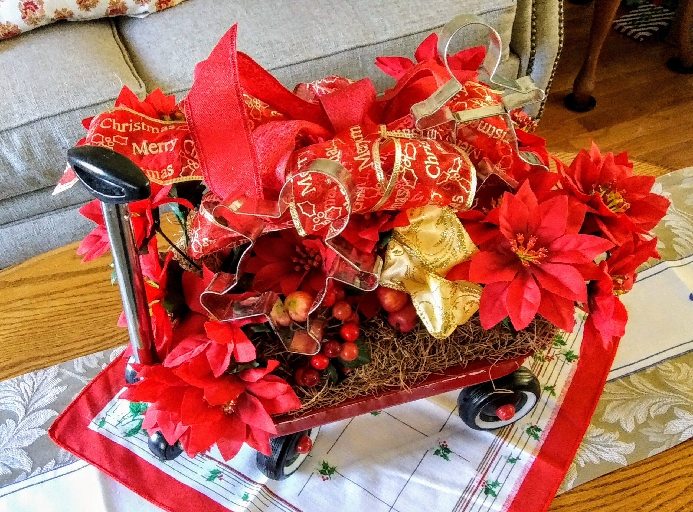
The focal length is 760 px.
Prompt: Longest side of the red poinsettia flower located at 213,407 — how long? Roughly is fine.
Response: 14 cm

Prompt: How long is it, the red toy wagon? Roughly is fine.
Response: 43 cm

Prompt: Ignore everything else; how wide is the metal cookie cutter located at 256,224? Roughly is fine.
Response: 14 cm

Prompt: Any idea how wide the gold glitter ribbon is? Roughly is fine.
Response: 8 cm

